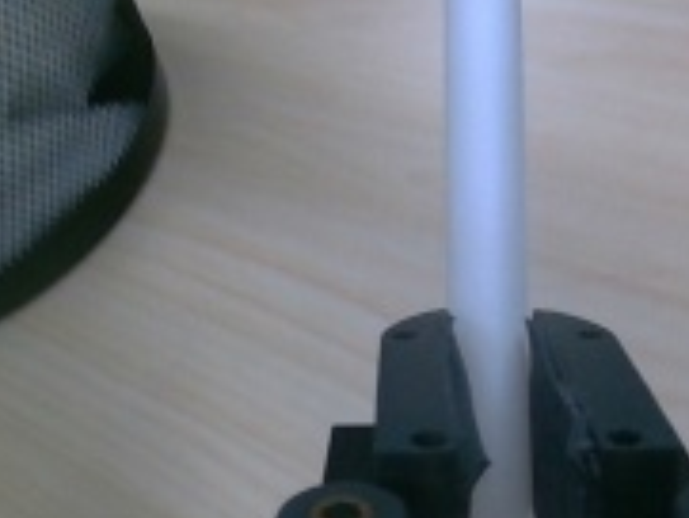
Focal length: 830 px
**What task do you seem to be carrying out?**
Gripping a white rod

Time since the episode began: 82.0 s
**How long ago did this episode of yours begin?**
It began 82.0 seconds ago.

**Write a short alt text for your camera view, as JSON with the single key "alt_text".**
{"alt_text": "Black gripper jaws on either side of a white rod above a pale wood-grain surface, with a grey mesh object at the upper left."}

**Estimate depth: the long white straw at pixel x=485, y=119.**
0.105 m, roughly.

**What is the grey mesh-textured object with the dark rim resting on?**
A light wood-grain surface

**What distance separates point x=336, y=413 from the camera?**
I'd say 0.226 m.

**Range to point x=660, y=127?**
I'd say 0.266 m.

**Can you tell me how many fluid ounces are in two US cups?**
Two US cups hold 16 US fluid ounces.

